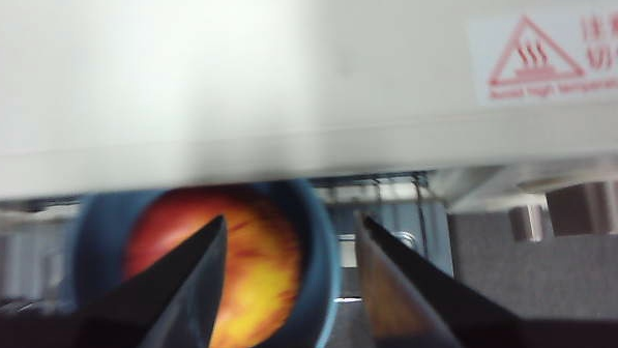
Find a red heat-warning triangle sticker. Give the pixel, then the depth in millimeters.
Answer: <541, 54>, 111mm
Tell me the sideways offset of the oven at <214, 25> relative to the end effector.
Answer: Left 22mm
